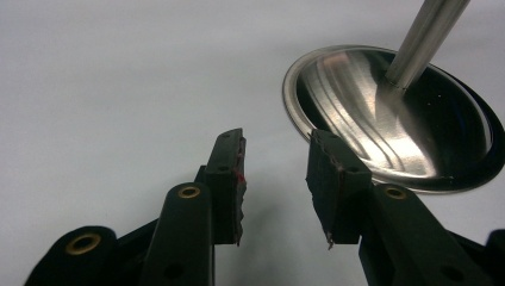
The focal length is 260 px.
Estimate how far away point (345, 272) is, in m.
0.109
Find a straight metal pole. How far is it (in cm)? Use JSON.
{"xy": [422, 41], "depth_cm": 14.5}
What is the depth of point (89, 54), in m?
0.200
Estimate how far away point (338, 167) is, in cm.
7.3
